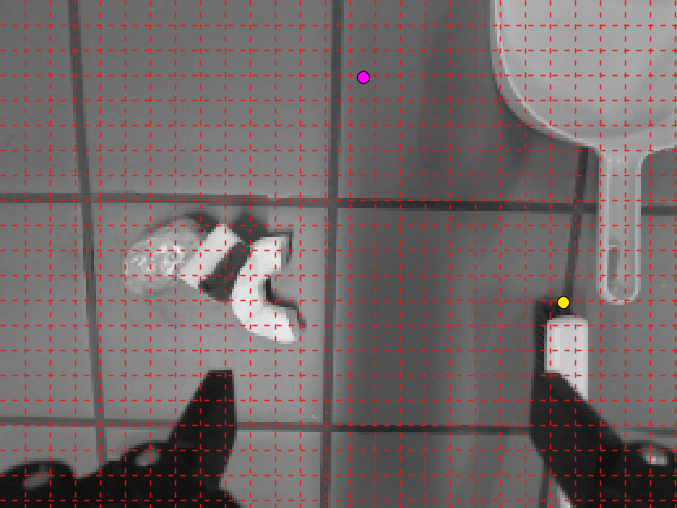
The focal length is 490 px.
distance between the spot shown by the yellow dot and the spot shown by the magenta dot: 0.295 meters
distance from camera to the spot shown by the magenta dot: 0.458 meters
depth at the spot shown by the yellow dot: 0.490 meters
